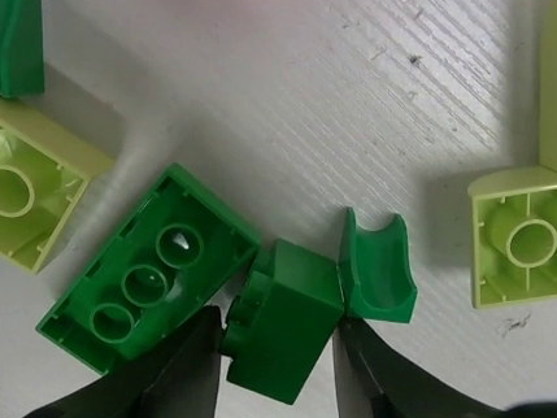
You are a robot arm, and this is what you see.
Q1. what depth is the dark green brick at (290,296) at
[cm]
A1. The camera is 12.6 centimetres from the dark green brick at (290,296).

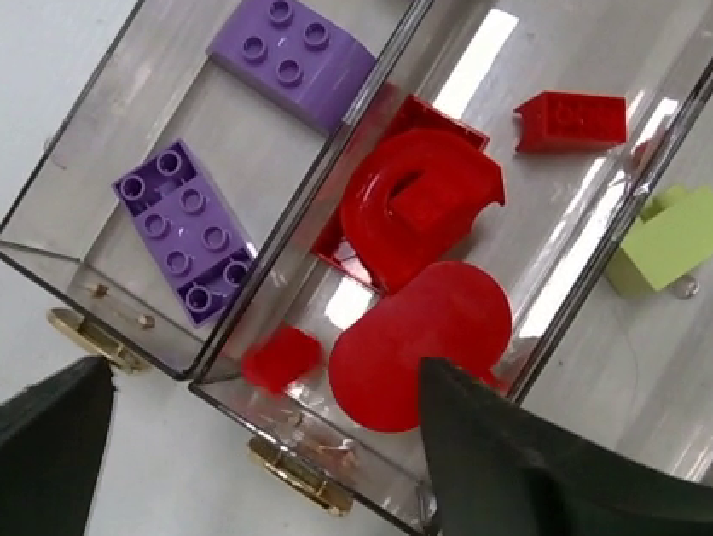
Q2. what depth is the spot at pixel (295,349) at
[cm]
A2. The camera is 23.4 centimetres from the spot at pixel (295,349).

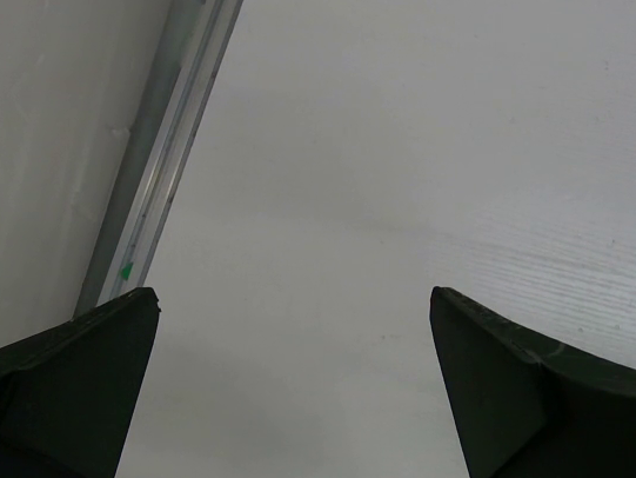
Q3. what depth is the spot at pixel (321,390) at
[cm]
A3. The camera is 34.2 centimetres from the spot at pixel (321,390).

